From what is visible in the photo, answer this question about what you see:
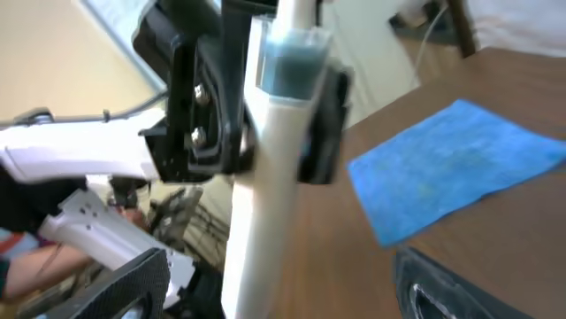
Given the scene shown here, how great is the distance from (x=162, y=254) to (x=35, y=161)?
1.033ft

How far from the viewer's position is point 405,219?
50.3 centimetres

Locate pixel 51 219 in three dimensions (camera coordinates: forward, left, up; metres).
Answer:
(0.346, 0.277, -0.070)

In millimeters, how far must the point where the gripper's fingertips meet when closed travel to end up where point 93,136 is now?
286

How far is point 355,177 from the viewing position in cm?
69.3

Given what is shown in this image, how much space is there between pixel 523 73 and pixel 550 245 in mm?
445

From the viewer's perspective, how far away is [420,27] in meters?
1.33

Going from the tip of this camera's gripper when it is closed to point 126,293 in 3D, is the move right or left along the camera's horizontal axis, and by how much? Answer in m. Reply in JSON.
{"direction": "left", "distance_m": 0.039}

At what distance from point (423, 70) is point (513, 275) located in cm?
143.5

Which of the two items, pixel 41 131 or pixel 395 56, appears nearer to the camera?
pixel 41 131

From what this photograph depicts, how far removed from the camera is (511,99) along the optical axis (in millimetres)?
579

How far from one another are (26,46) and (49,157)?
5.285 feet

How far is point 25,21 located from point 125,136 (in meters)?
1.66

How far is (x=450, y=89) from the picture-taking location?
29.40 inches

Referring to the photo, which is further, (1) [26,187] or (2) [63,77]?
(2) [63,77]

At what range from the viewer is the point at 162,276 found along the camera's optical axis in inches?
3.49

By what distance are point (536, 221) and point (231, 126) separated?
1.428ft

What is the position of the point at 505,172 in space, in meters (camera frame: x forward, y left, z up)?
(0.456, -0.355, -0.017)

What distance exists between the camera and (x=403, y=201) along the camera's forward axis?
53.6 cm

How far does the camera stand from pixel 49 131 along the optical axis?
30.7cm

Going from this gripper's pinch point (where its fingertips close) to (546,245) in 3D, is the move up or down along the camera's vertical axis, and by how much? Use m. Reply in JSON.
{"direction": "down", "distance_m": 0.072}

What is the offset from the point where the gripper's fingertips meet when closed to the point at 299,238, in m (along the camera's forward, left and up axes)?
(0.541, -0.039, -0.140)

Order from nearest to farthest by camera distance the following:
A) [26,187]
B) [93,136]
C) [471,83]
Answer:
1. [93,136]
2. [26,187]
3. [471,83]

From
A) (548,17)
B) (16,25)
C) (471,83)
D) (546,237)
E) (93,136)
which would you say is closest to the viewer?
(93,136)

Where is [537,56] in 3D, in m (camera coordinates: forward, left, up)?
(0.639, -0.567, 0.233)

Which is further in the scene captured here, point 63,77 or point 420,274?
point 63,77

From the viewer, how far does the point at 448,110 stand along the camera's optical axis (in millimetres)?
677
